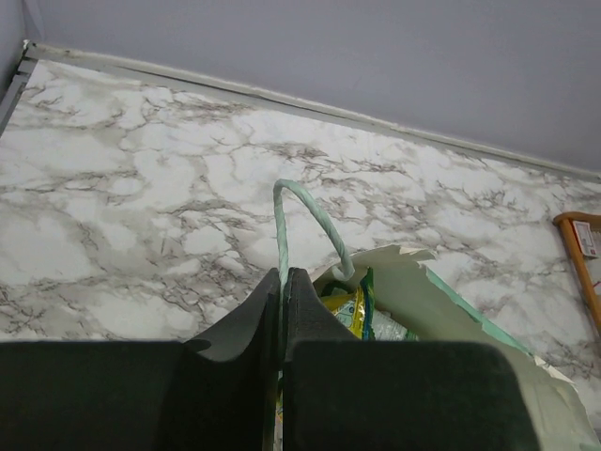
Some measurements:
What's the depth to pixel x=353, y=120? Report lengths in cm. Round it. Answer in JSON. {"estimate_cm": 65}
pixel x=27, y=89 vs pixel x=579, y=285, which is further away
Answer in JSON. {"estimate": "pixel x=579, y=285"}
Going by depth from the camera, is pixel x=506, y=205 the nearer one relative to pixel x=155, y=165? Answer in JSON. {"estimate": false}
